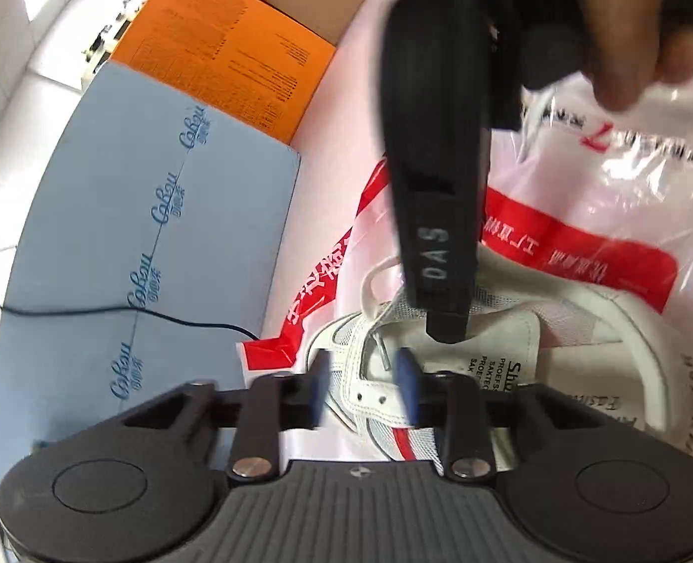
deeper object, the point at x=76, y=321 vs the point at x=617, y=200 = The point at x=76, y=321
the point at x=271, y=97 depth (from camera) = 530 millimetres
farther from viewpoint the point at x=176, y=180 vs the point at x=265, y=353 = The point at x=176, y=180
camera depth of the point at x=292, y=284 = 396 millimetres
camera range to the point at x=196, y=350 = 407 millimetres
